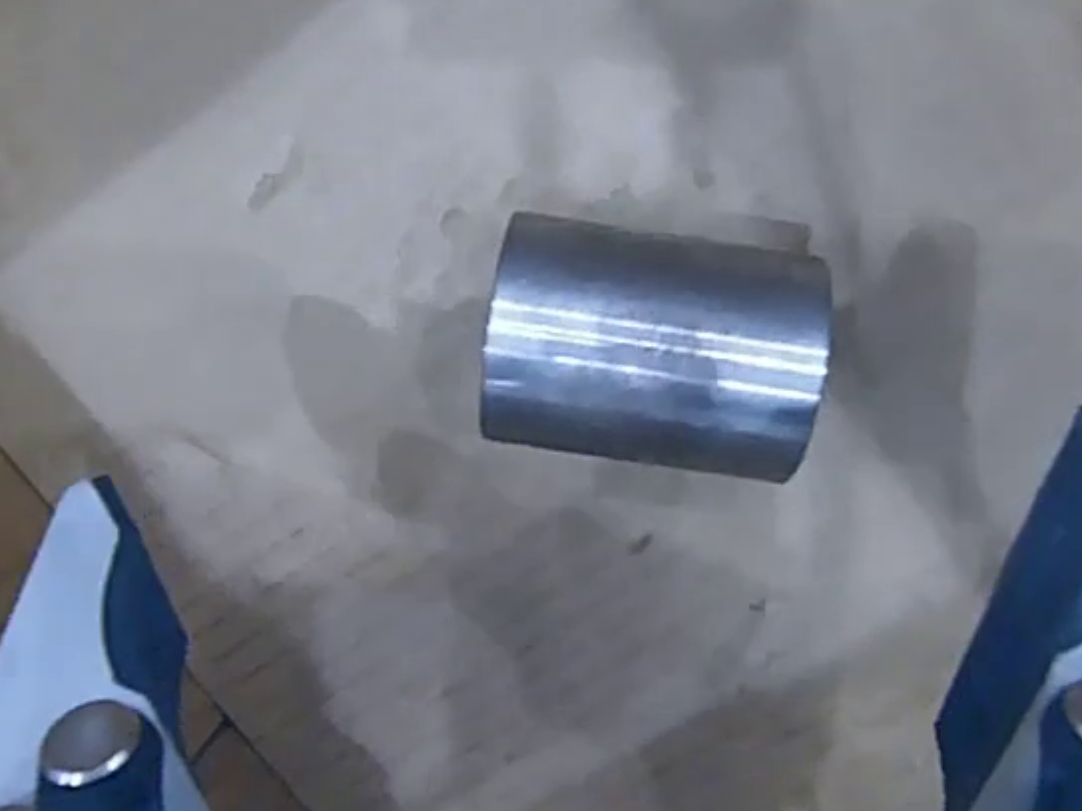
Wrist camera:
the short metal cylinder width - 3.3 centimeters.
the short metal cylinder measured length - 4.7 centimeters.
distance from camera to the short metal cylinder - 13.1 centimeters.
